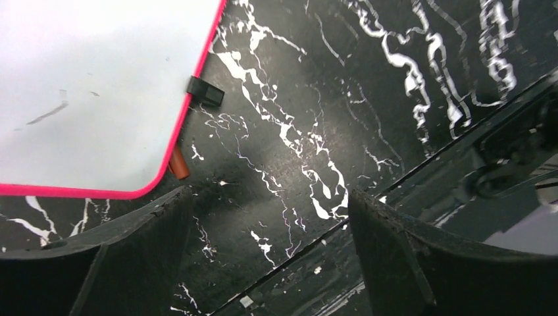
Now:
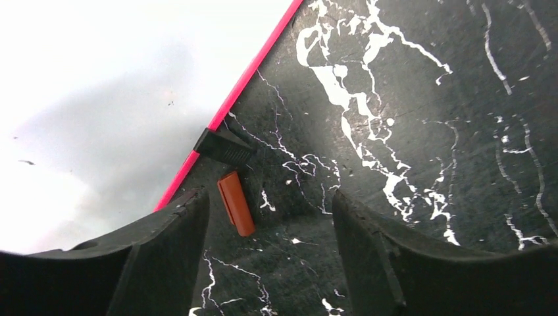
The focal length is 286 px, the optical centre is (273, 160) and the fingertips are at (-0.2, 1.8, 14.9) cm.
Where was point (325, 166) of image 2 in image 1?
[236, 122]
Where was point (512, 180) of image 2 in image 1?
[361, 121]
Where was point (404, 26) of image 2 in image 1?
[271, 26]
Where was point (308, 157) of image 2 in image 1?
[222, 116]
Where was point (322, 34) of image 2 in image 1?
[221, 32]
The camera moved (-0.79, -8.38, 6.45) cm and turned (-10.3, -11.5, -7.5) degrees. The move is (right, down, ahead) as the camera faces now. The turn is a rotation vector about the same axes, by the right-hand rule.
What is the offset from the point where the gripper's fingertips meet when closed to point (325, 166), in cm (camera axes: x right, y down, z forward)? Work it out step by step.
In image 1: (236, 122)
Lens distortion: small
Without the rotation = (236, 122) rotated by (10.3, 11.5, 7.5) degrees = (302, 67)
Disparity in y = 67 - 166 = -99 px
Pixels from centre = 67 - 160 = -93 px
Depth = (focal length × move down - pixels from centre × move ahead) / disparity = (286 × (-8.38) - (-93) × 6.45) / (-99) = (-2396.68 - (-599.85)) / (-99) = -1796.83 / (-99) = 18.1 cm
Right of the camera = (x - centre x) × depth / focal length = (325 - 273) × 18.1 / 286 = 3.3 cm
Down from the camera = (y - centre y) × depth / focal length = (166 - 160) × 18.1 / 286 = 0.4 cm
From the fingertips = (right, down, depth) - fingertips = (3.3, 0.4, 18.1) - (-0.2, 1.8, 14.9) = (3.5, -1.4, 3.2) cm
Between the fingers? no
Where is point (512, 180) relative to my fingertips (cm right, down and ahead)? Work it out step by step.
In image 1: (361, 121)
Lens distortion: small
Without the rotation = (361, 121) rotated by (10.3, 11.5, 7.5) degrees = (443, 78)
Disparity in y = 78 - 180 = -102 px
Pixels from centre = 78 - 160 = -82 px
Depth = (focal length × move down - pixels from centre × move ahead) / disparity = (286 × (-8.38) - (-82) × 6.45) / (-102) = (-2396.68 - (-528.9)) / (-102) = -1867.78 / (-102) = 18.3 cm
Right of the camera ≈ 15.6 cm
Down from the camera ≈ 1.3 cm
From the fingertips = (right, down, depth) - fingertips = (15.6, 1.3, 18.3) - (-0.2, 1.8, 14.9) = (15.8, -0.5, 3.4) cm
Between the fingers? no
